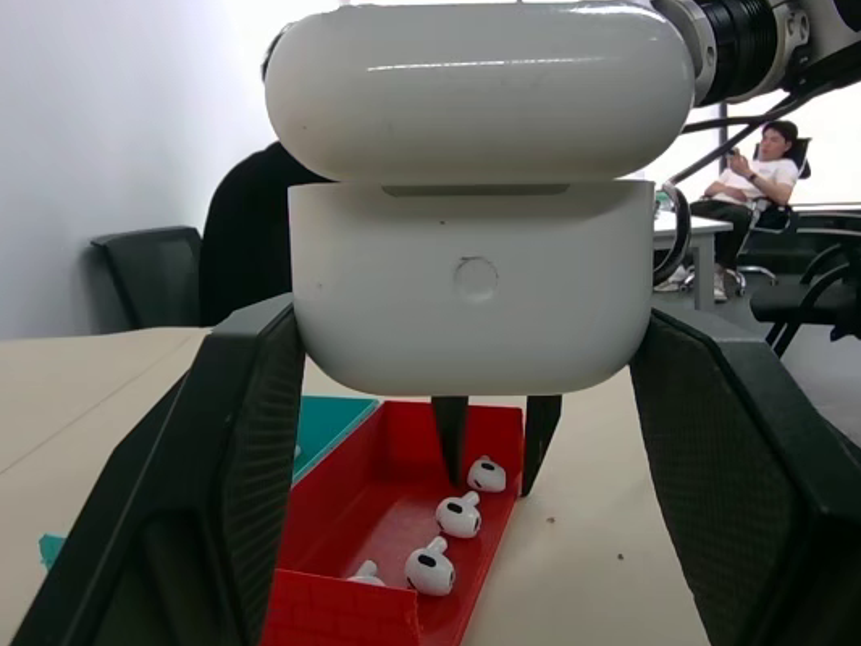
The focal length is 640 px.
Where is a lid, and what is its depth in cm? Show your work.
Position in the image: (472, 88)
Opposite edges: (265, 95), (692, 95)
Size in the image = 692 - 265 = 427 px
Physical size ≈ 5.1 cm
Depth = focal length * physical size / size in the image = 640 * 5.1 / 427 = 7.6 cm
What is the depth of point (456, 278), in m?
0.084
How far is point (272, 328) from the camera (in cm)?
8.2
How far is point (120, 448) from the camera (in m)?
0.065
